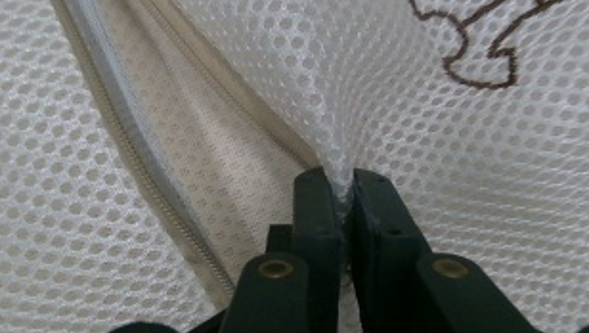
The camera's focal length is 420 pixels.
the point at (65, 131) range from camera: 10.2cm.
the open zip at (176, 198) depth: 11.5cm.
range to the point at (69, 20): 10.4cm.
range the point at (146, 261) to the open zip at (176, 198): 1.9cm.
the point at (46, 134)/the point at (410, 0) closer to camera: The point at (46, 134).
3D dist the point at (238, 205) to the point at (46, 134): 5.1cm.
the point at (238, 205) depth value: 12.0cm.
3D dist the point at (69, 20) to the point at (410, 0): 9.2cm.
